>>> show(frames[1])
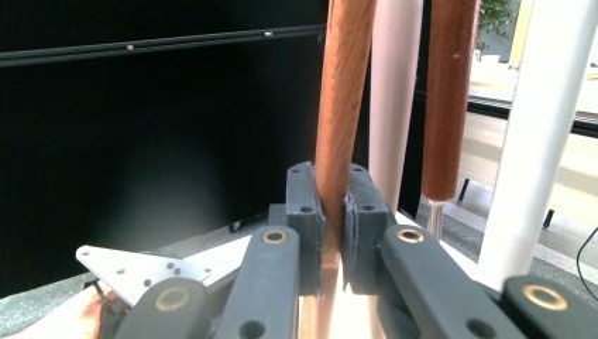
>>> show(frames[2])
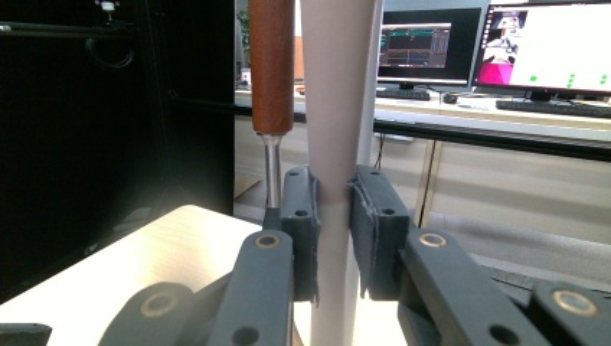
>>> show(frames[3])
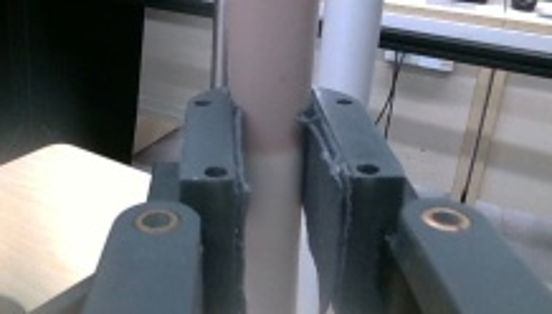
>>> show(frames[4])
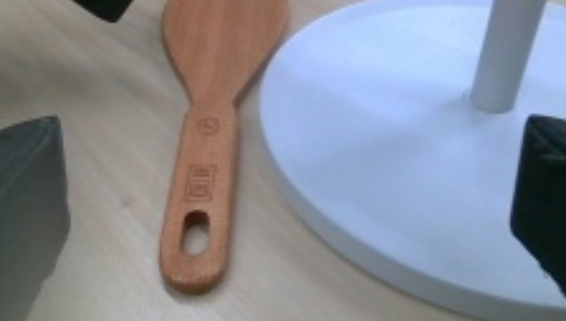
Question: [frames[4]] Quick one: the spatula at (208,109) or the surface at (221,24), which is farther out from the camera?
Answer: The surface at (221,24).

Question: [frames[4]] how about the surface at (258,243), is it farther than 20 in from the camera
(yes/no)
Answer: No.

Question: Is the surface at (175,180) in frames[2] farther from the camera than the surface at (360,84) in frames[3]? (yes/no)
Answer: Yes.

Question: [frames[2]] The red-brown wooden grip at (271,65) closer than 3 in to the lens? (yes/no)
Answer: No.

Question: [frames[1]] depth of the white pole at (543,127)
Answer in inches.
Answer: 4.4 in.

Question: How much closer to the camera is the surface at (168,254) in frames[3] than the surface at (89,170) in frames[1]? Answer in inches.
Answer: 42.2 in.

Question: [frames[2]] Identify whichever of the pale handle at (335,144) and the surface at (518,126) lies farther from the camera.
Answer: The surface at (518,126).

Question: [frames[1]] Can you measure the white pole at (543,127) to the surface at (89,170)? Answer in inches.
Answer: 52.9 in.

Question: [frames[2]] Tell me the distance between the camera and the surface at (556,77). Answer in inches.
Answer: 51.3 in.

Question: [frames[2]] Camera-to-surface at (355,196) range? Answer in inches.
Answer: 3.7 in.

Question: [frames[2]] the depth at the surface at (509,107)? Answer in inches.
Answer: 51.3 in.

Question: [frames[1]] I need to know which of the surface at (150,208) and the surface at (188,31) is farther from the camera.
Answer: The surface at (150,208).

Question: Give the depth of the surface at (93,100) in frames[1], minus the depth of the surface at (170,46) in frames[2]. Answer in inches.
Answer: -10.2 in.

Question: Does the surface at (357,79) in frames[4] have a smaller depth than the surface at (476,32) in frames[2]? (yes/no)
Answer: Yes.

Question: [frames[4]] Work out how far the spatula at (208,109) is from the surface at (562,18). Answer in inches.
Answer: 7.7 in.

